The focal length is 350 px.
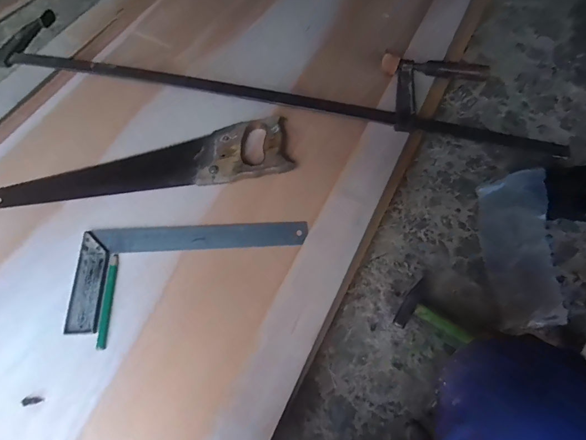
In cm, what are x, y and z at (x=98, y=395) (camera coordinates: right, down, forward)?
(-26.5, 23.7, 48.3)

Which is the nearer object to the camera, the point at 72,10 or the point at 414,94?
the point at 414,94

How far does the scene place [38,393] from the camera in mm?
478

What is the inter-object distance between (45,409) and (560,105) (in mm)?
1119

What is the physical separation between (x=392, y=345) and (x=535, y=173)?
1.349 ft

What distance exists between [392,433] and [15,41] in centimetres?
98.5

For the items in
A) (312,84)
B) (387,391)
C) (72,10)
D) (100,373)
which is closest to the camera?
(100,373)

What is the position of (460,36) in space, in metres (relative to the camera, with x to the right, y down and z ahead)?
(0.405, -0.445, 0.822)

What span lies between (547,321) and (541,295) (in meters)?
0.047

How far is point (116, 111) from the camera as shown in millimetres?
623

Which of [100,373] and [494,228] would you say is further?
[494,228]

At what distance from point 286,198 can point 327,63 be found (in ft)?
0.985

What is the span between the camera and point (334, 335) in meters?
0.578

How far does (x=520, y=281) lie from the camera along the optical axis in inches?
23.55

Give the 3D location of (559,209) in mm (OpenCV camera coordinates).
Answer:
(489, -20, 637)

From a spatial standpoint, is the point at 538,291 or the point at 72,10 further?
the point at 72,10

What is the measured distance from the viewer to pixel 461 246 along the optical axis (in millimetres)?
642

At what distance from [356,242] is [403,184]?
0.203 m

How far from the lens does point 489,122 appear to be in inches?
29.52

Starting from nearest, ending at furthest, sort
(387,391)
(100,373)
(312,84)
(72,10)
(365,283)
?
(100,373), (387,391), (365,283), (312,84), (72,10)

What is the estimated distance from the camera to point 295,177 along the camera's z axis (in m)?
0.608

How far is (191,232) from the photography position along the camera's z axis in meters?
0.566

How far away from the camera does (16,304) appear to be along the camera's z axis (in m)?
0.517
